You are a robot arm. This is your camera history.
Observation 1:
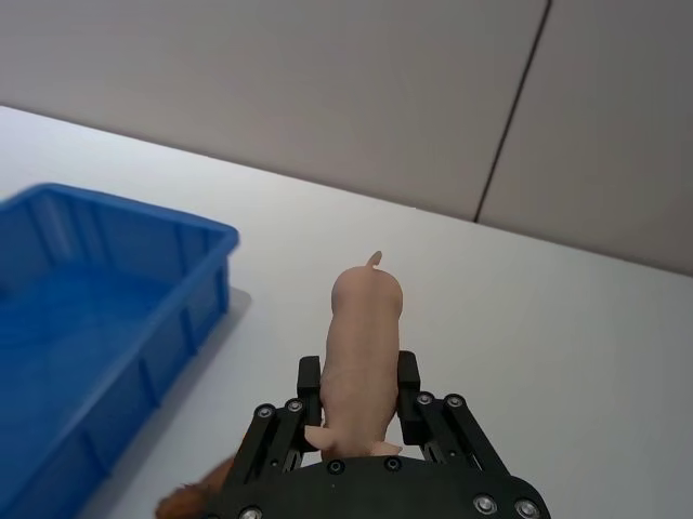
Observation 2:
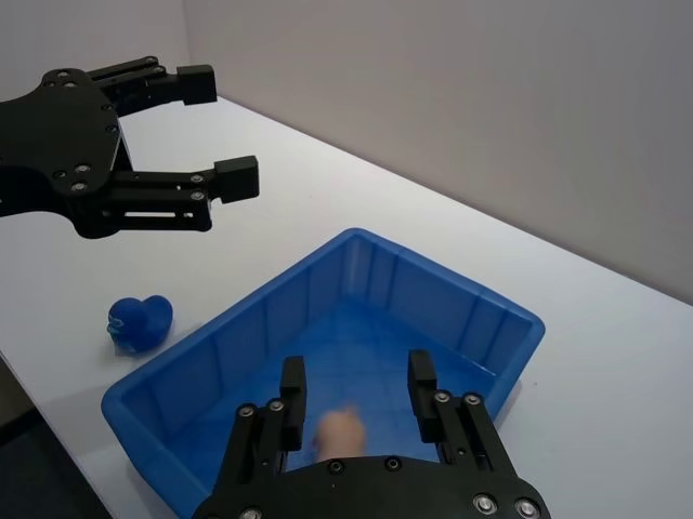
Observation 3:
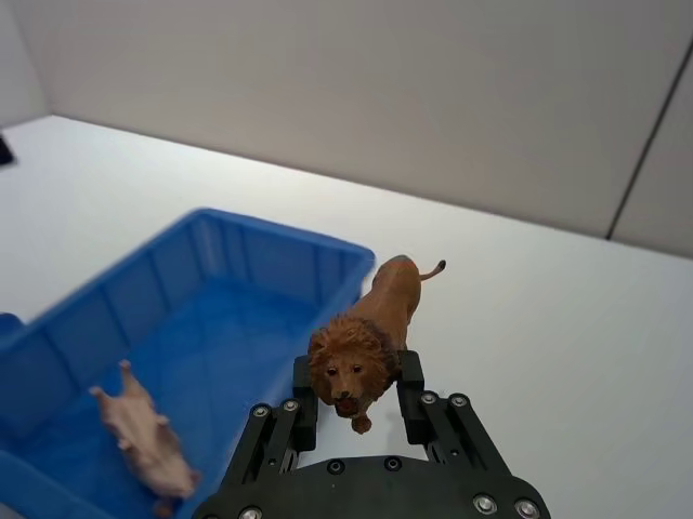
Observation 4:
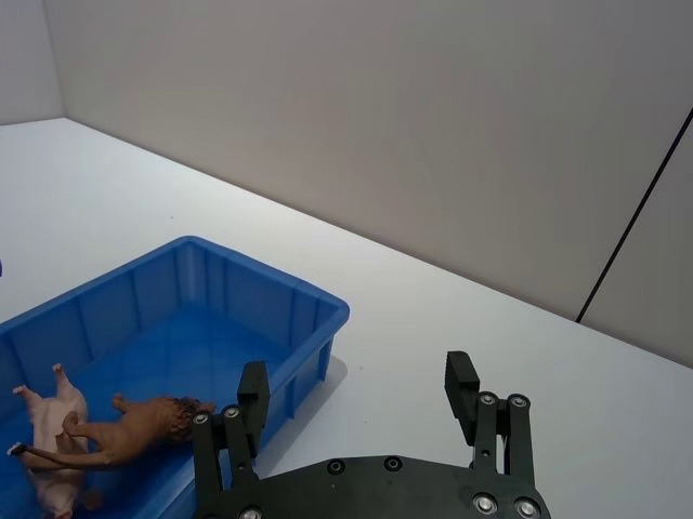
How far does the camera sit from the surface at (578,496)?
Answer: 31.1 cm
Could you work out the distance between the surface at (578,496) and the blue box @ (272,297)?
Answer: 28.4 cm
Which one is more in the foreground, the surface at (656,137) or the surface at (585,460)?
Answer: the surface at (585,460)
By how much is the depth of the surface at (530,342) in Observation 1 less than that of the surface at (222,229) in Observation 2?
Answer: 12.1 cm
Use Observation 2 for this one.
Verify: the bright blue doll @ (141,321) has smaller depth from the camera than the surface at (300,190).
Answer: yes
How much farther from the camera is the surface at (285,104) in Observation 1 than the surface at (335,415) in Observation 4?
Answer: 17.7 cm
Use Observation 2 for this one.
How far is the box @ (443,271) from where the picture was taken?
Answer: 34.7 cm
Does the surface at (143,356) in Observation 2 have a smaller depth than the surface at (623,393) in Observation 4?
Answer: yes
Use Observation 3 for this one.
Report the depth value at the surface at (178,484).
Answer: 23.4 cm
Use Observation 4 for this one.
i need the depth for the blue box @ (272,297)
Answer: 37.9 cm
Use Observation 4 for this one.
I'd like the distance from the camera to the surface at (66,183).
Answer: 61.3 cm
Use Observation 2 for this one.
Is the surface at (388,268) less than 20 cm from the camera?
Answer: no
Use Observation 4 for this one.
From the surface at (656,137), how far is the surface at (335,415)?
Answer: 39.1 cm
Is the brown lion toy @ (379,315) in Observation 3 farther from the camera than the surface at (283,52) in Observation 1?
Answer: no
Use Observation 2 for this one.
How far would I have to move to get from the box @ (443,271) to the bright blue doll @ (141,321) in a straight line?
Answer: 24.4 cm
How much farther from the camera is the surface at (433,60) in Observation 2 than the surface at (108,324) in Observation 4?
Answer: 18.4 cm
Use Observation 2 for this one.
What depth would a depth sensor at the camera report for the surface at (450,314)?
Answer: 35.4 cm
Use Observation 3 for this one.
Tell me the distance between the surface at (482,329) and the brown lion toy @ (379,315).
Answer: 22.9 cm
